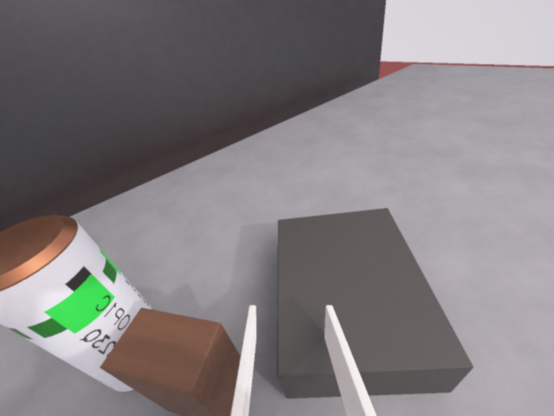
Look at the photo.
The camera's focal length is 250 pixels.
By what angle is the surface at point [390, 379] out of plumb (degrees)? 0°.
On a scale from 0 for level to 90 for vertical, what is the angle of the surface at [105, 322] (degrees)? 90°.
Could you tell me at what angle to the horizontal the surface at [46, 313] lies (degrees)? 90°.
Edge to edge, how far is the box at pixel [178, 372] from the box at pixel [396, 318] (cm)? 2.5 cm.
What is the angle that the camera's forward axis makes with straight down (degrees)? 52°.
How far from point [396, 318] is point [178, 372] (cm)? 12.7 cm.
